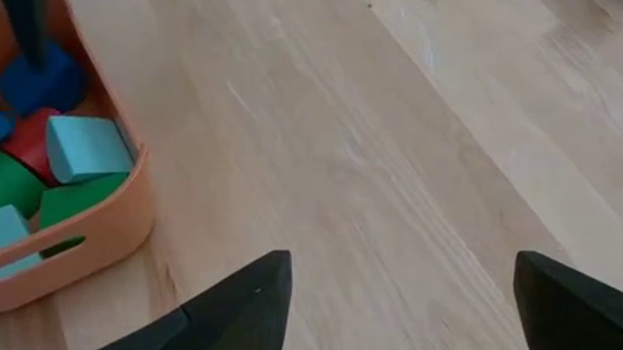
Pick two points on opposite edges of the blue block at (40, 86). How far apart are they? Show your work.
Actual span ~ 3.9 cm
Edge pixels: (15, 112), (70, 57)
Span in pixels = sqrt((70 - 15)**2 + (112 - 57)**2) = 78 px
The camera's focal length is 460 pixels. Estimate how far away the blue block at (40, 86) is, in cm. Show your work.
Distance = focal length * actual span / span in pixels = 460 * 3.9 / 78 = 23.0 cm
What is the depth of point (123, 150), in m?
0.222
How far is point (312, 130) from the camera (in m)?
0.271
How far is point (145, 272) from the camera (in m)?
0.213
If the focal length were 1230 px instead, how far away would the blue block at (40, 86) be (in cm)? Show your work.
Distance = focal length * actual span / span in pixels = 1230 * 3.9 / 78 = 61.5 cm
